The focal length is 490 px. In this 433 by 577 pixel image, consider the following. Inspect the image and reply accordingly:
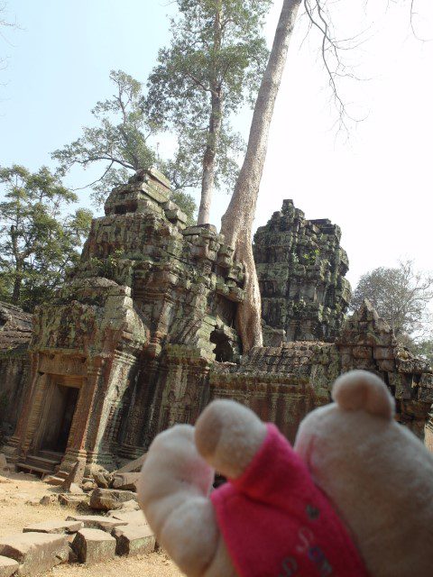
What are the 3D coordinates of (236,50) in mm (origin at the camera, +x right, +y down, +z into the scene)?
(812, -9515, 19734)

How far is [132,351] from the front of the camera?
9.65m

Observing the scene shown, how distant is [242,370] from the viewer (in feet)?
30.3

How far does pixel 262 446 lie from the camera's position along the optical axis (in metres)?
1.33

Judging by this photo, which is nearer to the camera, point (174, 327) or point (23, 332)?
point (174, 327)

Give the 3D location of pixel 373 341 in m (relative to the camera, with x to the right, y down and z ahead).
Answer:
(2.26, 0.76, 7.12)

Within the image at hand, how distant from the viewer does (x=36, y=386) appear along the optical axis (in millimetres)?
10219

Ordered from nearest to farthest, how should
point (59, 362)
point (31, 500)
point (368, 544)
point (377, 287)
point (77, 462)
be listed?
point (368, 544), point (31, 500), point (77, 462), point (59, 362), point (377, 287)

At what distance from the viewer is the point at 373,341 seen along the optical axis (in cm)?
711

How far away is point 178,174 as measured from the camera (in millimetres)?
24500

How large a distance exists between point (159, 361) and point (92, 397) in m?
1.56

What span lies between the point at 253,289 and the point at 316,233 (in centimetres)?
762

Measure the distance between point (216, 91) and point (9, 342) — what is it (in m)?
13.7

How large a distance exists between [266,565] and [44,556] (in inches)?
162

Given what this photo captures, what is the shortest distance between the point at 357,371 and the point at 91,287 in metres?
9.31

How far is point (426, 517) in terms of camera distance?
1273 mm

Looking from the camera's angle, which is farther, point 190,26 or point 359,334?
point 190,26

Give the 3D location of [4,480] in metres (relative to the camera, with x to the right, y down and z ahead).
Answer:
(-3.61, 3.27, 8.38)

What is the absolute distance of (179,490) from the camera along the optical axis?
1489mm

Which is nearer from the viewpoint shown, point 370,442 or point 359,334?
point 370,442

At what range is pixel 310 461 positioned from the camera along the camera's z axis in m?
1.42

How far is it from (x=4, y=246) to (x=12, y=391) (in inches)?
391

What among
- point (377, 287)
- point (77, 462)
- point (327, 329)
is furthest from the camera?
point (377, 287)
